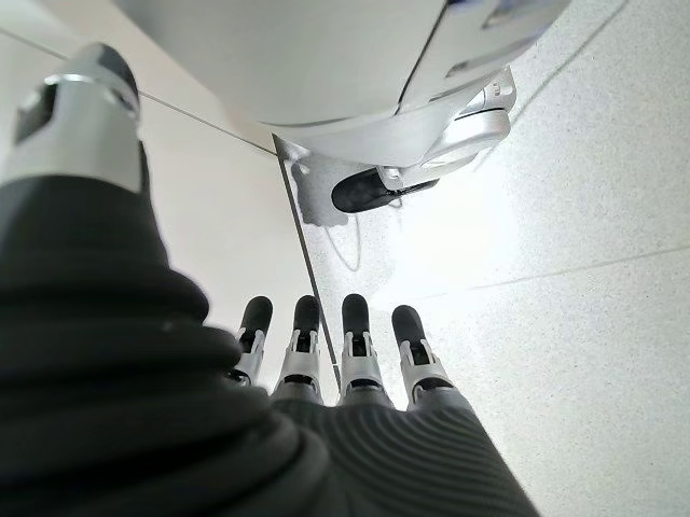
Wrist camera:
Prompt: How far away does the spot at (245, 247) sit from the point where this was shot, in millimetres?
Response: 353 millimetres

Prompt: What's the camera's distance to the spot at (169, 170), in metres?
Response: 0.264 metres

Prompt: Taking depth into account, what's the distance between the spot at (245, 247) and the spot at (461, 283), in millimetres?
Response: 382 millimetres

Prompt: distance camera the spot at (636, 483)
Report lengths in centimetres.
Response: 53.3 centimetres

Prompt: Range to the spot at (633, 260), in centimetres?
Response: 51.1 centimetres

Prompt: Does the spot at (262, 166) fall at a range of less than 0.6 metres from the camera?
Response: Yes

